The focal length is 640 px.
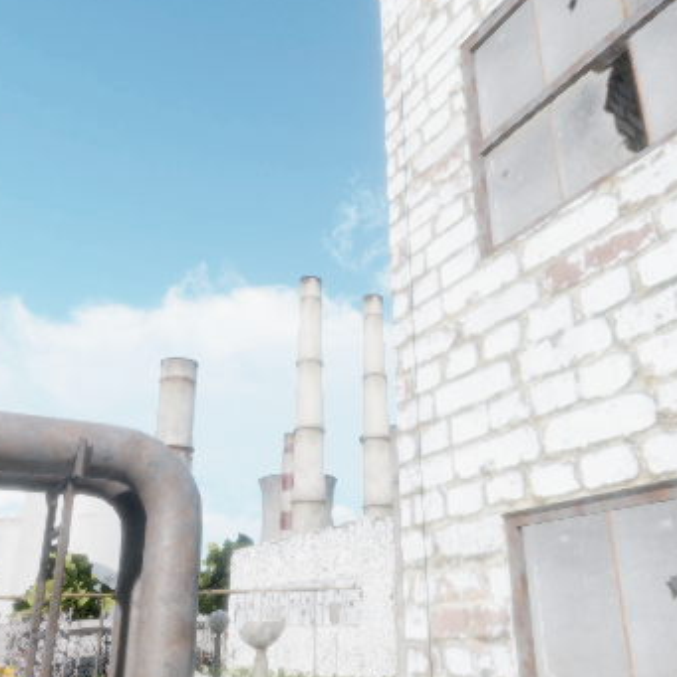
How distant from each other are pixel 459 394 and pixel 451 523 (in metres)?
0.93

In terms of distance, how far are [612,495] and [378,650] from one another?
2976 cm

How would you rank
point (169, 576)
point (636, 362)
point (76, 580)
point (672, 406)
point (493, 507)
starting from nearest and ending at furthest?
point (672, 406) < point (636, 362) < point (493, 507) < point (169, 576) < point (76, 580)

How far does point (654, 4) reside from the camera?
12.6 feet

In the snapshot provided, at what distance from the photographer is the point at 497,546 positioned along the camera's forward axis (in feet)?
12.9

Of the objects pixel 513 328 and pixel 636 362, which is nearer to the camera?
pixel 636 362

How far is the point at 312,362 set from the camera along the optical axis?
56926 mm

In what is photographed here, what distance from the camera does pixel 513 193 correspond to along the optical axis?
6724mm

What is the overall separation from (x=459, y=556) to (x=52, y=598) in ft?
14.0

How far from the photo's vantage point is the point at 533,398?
395cm

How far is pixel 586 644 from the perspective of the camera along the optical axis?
502cm

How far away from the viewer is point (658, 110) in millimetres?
9587

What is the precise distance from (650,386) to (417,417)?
6.79 feet

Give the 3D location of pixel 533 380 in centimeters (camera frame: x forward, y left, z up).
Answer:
(399, -128, -28)

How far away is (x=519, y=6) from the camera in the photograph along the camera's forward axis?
5.10 metres

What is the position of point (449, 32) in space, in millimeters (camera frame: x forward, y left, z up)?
(5765, -1033, 2690)

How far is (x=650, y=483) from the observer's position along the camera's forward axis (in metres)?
3.10

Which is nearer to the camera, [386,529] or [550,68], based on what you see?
[550,68]

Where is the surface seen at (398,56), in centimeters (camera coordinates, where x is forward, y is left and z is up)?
(653, -65, 278)

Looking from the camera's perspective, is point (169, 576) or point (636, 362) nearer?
point (636, 362)

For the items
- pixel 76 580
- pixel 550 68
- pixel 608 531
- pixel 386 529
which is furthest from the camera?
pixel 76 580

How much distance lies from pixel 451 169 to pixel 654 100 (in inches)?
249

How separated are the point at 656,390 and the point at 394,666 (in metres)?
30.7
